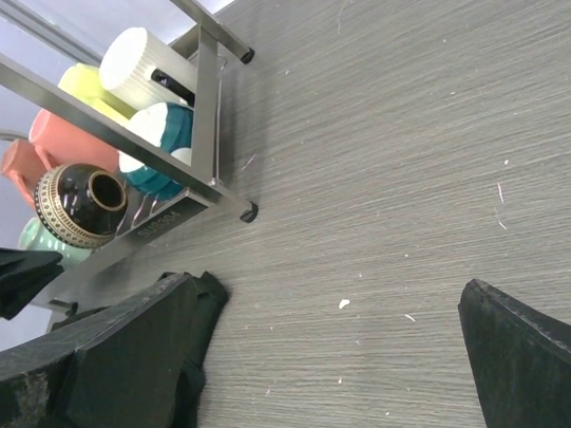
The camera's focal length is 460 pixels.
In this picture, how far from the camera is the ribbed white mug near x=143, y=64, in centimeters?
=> 50.7 cm.
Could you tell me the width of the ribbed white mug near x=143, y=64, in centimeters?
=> 8.0 cm.
